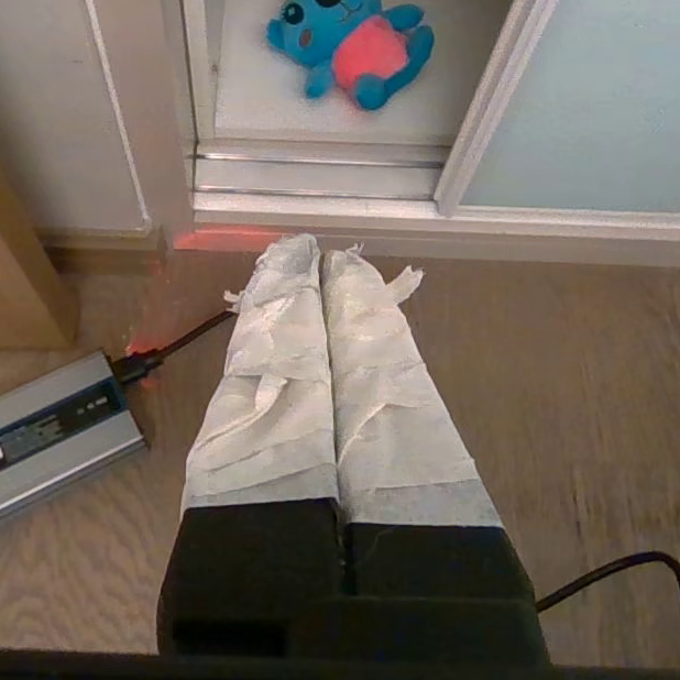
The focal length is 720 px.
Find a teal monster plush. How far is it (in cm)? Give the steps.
Location: (362, 48)
Edges: (304, 92), (380, 0)
Apparent span = √((380 - 304)² + (92 - 0)²) = 119 px
True span ≈ 12.7 cm
Distance from the camera = focal length × true span / apparent span = 720 × 12.7 / 119 = 76.8 cm
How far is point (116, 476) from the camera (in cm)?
71.7
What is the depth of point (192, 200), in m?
0.762
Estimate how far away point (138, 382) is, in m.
0.759
